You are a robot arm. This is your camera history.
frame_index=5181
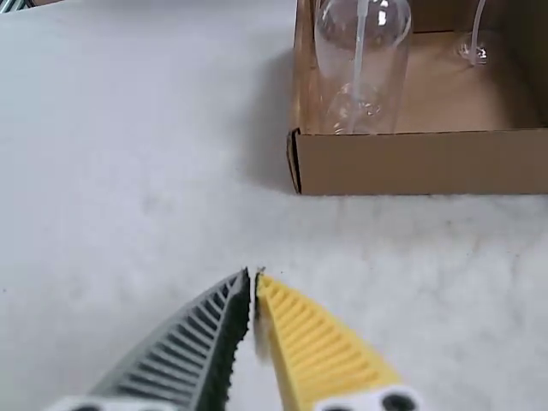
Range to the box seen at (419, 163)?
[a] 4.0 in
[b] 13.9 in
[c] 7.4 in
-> [c] 7.4 in
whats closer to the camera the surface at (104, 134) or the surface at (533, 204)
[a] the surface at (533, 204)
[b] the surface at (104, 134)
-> [a] the surface at (533, 204)
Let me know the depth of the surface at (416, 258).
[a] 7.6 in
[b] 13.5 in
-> [a] 7.6 in
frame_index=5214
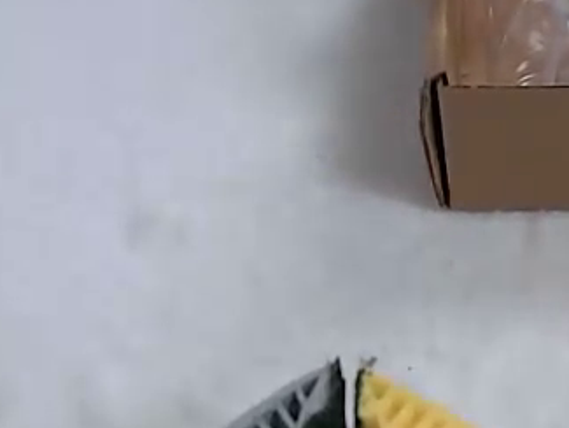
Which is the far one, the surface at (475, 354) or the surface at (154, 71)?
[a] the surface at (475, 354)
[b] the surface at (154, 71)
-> [b] the surface at (154, 71)
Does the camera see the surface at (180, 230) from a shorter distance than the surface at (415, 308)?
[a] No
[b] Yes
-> [a] No
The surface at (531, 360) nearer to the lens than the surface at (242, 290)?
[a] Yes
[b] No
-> [a] Yes
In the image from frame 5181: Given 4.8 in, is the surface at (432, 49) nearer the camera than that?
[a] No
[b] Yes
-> [a] No
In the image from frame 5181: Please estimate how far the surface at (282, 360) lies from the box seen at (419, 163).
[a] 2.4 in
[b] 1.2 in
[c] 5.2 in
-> [c] 5.2 in
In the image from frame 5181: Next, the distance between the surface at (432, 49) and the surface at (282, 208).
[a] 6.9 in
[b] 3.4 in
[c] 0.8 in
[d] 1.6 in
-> [a] 6.9 in
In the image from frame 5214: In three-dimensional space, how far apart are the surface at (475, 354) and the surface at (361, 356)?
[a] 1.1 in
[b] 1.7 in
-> [a] 1.1 in
